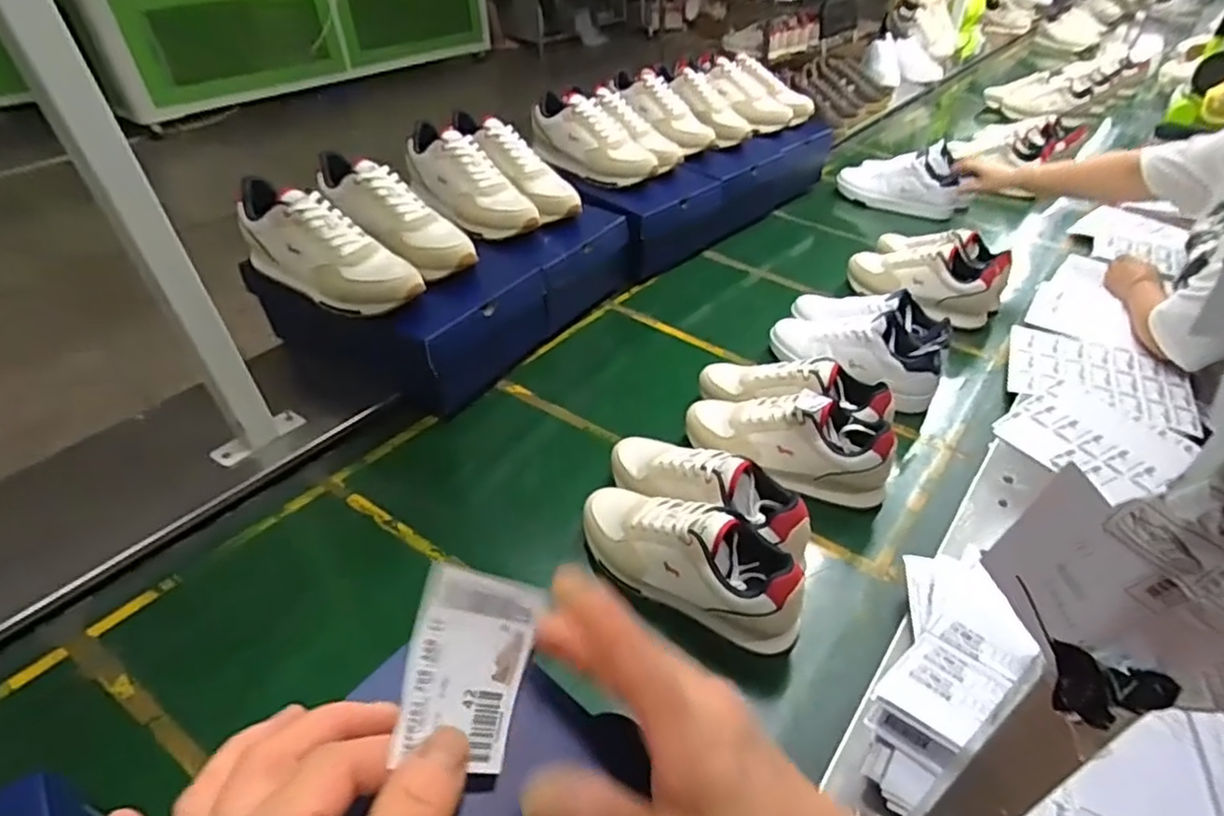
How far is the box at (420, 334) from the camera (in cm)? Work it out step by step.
Edges: (273, 331), (548, 315)
True span ≈ 42.2 cm
Span in the image = √((548 − 273)² + (331 − 315)²) = 275 px
Focal length ≈ 660 px
Depth = focal length × true span ÷ span in the image = 660 × 42.2 ÷ 275 = 101.3 cm
